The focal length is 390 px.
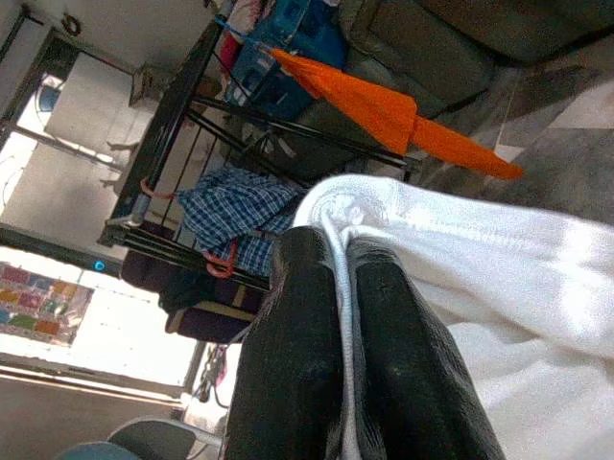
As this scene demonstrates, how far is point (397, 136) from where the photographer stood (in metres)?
0.75

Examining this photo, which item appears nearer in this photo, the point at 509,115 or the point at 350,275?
the point at 350,275

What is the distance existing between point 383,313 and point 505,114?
3.763 feet

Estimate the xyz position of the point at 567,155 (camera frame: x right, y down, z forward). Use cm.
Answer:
(56.9, -16.2, 84.4)

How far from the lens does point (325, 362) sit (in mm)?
56

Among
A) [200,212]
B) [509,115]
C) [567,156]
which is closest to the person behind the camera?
[200,212]

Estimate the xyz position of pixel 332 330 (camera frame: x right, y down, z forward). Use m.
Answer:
(0.004, 0.016, 0.060)

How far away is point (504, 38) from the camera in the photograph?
0.92 meters

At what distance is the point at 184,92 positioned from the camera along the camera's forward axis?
798 mm

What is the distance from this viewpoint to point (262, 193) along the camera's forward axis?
75.4 centimetres

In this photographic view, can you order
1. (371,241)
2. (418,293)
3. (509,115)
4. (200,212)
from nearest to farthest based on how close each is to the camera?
1. (418,293)
2. (371,241)
3. (200,212)
4. (509,115)

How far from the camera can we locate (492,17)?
0.87 meters

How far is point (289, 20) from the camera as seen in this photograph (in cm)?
103.5

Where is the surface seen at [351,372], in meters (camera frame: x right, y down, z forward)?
(0.007, 0.024, 0.066)

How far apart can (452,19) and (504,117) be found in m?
0.30

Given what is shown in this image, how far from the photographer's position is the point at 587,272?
10.6 cm

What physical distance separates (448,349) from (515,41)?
42.55 inches

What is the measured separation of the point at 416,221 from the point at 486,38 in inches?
40.48

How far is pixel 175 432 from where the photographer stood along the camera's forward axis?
694mm

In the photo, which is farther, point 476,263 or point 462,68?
point 462,68

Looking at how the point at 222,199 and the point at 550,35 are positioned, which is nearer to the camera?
the point at 222,199

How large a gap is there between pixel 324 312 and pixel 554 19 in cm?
104.7

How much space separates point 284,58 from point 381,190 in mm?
719
